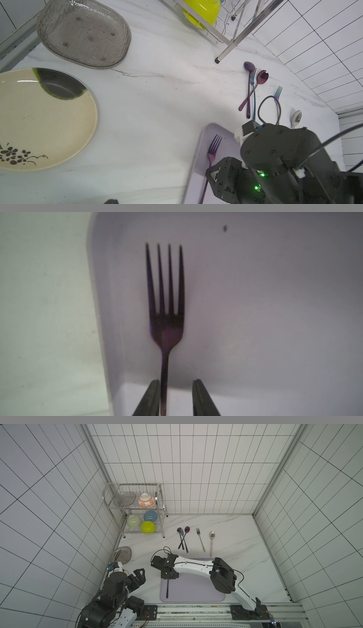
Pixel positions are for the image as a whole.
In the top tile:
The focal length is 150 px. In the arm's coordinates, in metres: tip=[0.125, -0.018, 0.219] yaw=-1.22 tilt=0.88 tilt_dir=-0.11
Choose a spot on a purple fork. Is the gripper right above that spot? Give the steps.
Purple fork: at (203, 193)
Where the gripper would land: (128, 180)
Offset right in the image ≈ 0.160 m
Offset up in the image ≈ -0.031 m
Image right, in the arm's axes = (cos(yaw), sin(yaw)) = (cos(-1.22), sin(-1.22)) = (0.344, -0.939)
Image up, in the arm's axes = (-sin(yaw), cos(yaw)) = (0.939, 0.344)
Move = offset right × image right + offset up × image up = 0.160 × (0.344, -0.939) + (-0.031) × (0.939, 0.344) = (0.026, -0.161) m
Goal = tip + move = (0.125, -0.018) + (0.026, -0.161) = (0.151, -0.179) m
Length of the move = √(0.026² + (-0.161)²) = 0.163 m
Lined up (within 0.02 m)? 0.163 ≥ 0.02, so no
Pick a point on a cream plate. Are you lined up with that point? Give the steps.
Cream plate: at (24, 120)
Where the gripper would land: (128, 180)
Offset right in the image ≈ -0.157 m
Offset up in the image ≈ 0.085 m
Image right, in the arm's axes = (cos(yaw), sin(yaw)) = (cos(-1.22), sin(-1.22)) = (0.344, -0.939)
Image up, in the arm's axes = (-sin(yaw), cos(yaw)) = (0.939, 0.344)
Move = offset right × image right + offset up × image up = -0.157 × (0.344, -0.939) + 0.085 × (0.939, 0.344) = (0.026, 0.177) m
Goal = tip + move = (0.125, -0.018) + (0.026, 0.177) = (0.151, 0.159) m
Length of the move = √(0.026² + 0.177²) = 0.179 m
Lined up (within 0.02 m)? 0.179 ≥ 0.02, so no
